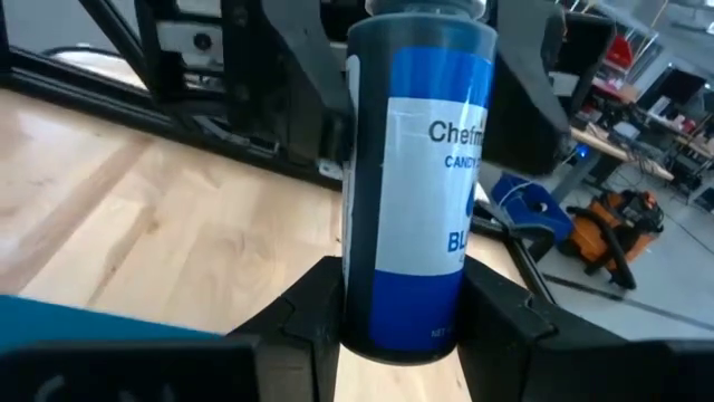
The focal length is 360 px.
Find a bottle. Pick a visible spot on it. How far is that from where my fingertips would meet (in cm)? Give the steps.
Where the fingertips would meet: at (395, 263), depth ≈ 10.9 cm
Bottle: at (420, 46), depth ≈ 7.0 cm
Forward = object depth - fingertip depth = 7.0 - 10.9 = -3.9 cm
Right of the fingertips ≈ 0.1 cm
Down from the fingertips ≈ -4.9 cm
Total distance = sqrt(forward^2 + right^2 + down^2) = sqrt((-3.9)^2 + 0.1^2 + (-4.9)^2) = 6.3 cm
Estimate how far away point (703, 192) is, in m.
4.34
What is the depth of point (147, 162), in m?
0.42
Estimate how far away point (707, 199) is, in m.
4.36
